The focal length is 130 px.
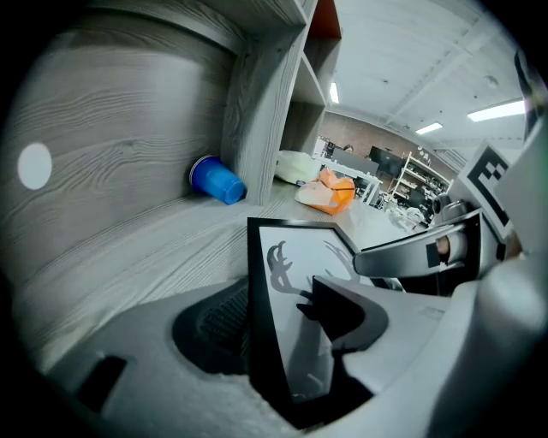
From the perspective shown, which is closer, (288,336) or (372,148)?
(288,336)

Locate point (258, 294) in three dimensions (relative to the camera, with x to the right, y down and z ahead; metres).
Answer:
(-0.015, 0.062, 0.093)

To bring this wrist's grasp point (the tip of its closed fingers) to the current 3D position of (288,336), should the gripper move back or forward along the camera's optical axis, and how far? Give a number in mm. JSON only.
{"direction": "back", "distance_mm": 40}

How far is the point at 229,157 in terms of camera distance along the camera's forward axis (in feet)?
0.77

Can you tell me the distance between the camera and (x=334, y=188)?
0.28 meters

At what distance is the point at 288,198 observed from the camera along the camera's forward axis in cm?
30.2

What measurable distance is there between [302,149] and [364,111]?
16.601 ft

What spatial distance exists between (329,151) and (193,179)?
263.0 centimetres

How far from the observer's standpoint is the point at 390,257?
0.09 m

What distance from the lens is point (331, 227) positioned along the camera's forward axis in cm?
20.4

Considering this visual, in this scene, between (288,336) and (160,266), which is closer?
(288,336)

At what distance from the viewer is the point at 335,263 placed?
0.457ft

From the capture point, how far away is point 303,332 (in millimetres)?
74

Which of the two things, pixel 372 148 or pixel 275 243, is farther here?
pixel 372 148

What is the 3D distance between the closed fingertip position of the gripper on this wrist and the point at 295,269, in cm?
1.6

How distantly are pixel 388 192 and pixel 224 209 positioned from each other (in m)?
5.55

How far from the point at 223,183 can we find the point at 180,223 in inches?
3.53

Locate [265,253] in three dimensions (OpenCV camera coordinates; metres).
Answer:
(-0.013, 0.039, 0.132)

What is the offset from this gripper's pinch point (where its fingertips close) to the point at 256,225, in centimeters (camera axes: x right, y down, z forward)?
(-3.6, -4.2, 5.8)

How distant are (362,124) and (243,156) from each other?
5449 mm

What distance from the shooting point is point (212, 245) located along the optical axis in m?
0.14

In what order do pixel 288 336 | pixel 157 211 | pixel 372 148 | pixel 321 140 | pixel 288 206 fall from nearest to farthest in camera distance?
pixel 288 336 < pixel 157 211 < pixel 288 206 < pixel 321 140 < pixel 372 148

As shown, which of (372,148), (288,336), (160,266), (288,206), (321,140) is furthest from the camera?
(372,148)

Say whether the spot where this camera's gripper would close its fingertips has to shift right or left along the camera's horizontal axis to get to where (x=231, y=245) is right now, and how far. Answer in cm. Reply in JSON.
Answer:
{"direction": "left", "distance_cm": 6.2}

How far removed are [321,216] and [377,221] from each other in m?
0.20

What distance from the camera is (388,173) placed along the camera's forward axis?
3510mm

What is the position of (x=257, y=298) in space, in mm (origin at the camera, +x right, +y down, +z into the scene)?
(-16, 63, 90)
